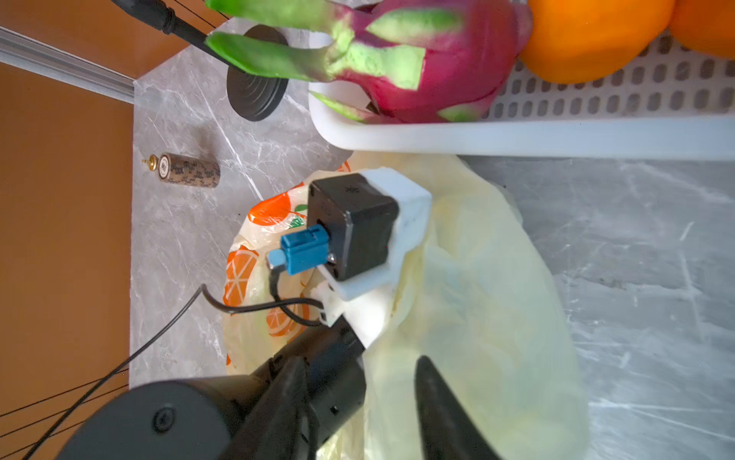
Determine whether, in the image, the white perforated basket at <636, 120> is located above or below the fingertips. In the image, the white perforated basket at <636, 120> is above the fingertips.
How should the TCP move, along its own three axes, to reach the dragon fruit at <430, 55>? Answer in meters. In the end effector's own frame, reaching the dragon fruit at <430, 55> takes a move of 0.038 m to the right, 0.100 m up and 0.088 m forward.
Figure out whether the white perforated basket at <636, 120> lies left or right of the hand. The white perforated basket at <636, 120>? right.
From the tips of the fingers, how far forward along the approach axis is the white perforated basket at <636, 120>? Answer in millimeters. 36 mm forward.
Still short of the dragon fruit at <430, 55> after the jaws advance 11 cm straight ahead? no
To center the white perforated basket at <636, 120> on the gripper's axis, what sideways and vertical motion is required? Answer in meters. Move 0.102 m to the right and 0.076 m up.
